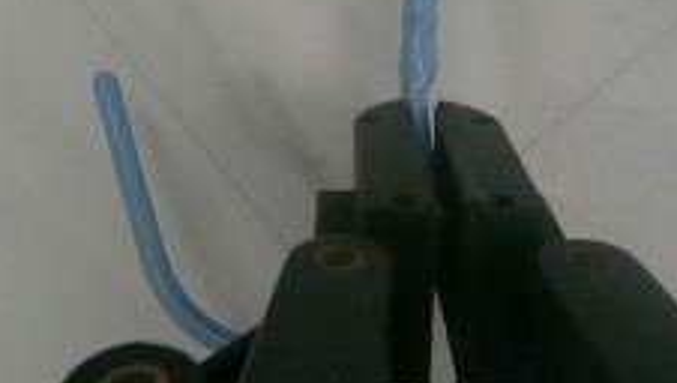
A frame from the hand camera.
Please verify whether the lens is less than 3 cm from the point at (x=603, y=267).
Nope
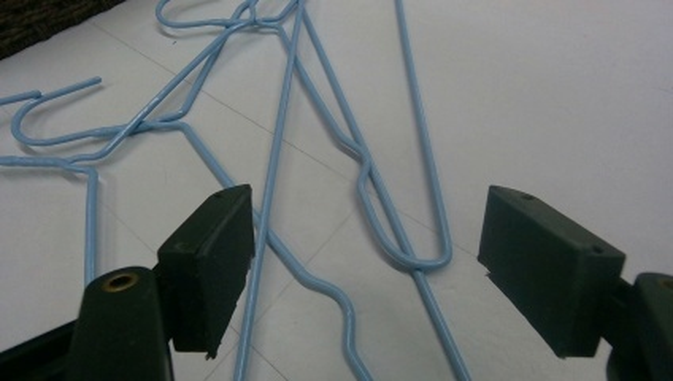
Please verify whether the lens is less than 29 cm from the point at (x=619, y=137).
Yep
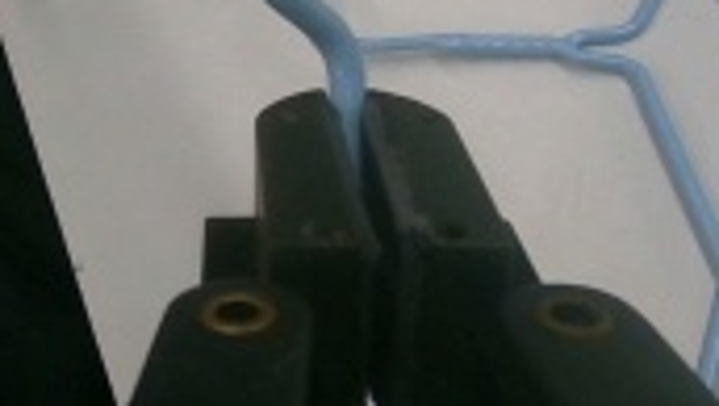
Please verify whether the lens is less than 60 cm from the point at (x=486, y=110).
Yep
